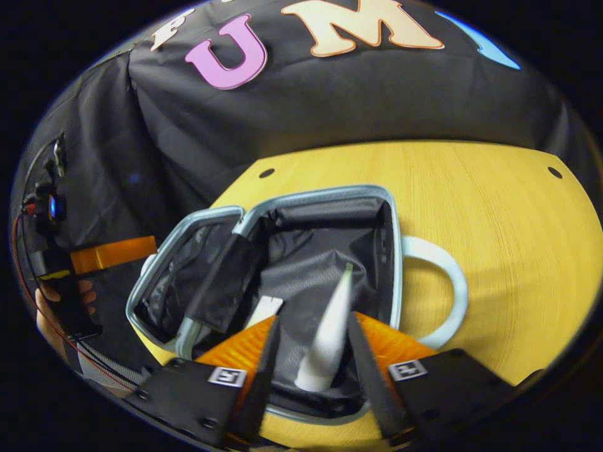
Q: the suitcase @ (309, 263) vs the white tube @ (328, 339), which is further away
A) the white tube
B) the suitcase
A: B
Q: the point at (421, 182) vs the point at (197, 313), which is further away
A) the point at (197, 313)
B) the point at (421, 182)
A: B
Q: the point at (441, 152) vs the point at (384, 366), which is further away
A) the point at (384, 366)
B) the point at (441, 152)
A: B
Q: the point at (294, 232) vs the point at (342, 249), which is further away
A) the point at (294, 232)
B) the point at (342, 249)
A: A
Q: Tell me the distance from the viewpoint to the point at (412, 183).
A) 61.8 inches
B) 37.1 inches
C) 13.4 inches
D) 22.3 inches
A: C
